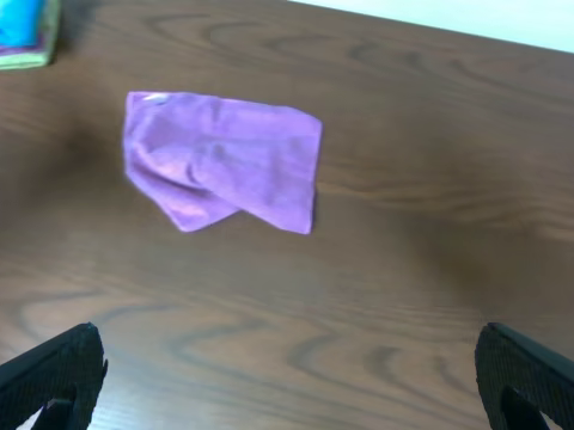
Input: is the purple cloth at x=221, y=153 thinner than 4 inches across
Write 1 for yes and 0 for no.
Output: 0
